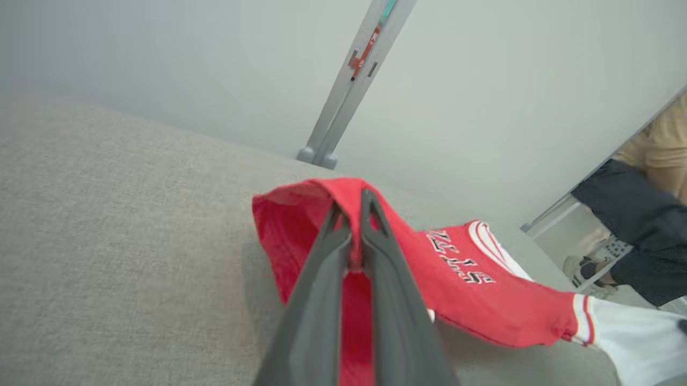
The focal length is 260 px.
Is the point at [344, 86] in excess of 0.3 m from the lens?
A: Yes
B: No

A

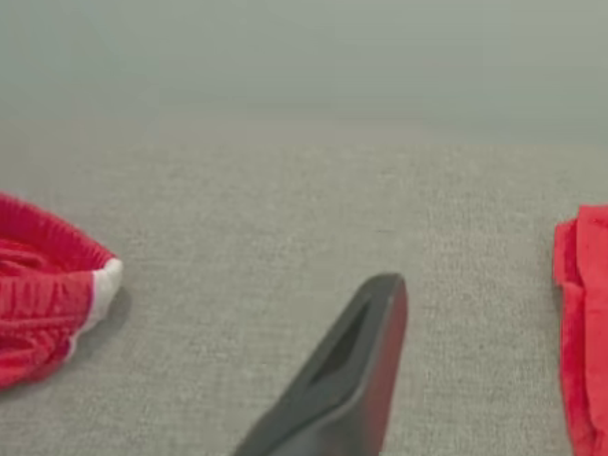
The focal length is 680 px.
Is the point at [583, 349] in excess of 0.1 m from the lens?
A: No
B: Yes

B

